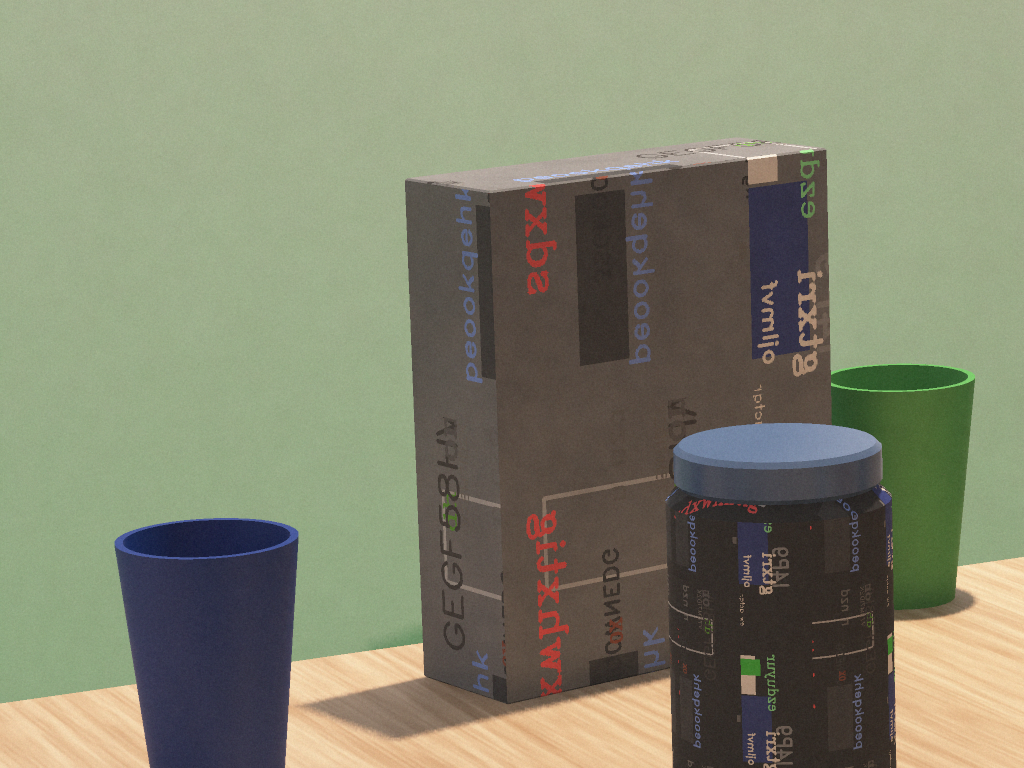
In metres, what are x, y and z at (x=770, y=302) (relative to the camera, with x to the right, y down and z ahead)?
(0.104, -0.033, 1.551)

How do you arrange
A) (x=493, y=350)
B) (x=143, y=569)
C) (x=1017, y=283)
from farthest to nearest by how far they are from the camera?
1. (x=1017, y=283)
2. (x=493, y=350)
3. (x=143, y=569)

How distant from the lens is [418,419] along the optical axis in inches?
59.98

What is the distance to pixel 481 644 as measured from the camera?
150.8 cm

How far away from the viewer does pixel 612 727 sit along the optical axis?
1463 mm

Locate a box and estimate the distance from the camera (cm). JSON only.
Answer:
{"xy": [594, 386], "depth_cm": 150.4}

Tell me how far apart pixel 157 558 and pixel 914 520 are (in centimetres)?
40.5

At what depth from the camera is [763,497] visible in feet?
4.297

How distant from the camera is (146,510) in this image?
4195 millimetres

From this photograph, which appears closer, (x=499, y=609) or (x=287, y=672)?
(x=287, y=672)

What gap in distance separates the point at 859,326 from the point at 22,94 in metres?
0.935

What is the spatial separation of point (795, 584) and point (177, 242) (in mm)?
2874

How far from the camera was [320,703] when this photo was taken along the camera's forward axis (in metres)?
1.511

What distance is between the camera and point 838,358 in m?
4.160

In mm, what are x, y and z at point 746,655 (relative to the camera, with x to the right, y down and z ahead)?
(81, 93, 1319)

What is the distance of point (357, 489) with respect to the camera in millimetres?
4189

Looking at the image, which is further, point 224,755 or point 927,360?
point 927,360

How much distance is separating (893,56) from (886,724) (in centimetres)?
281.2
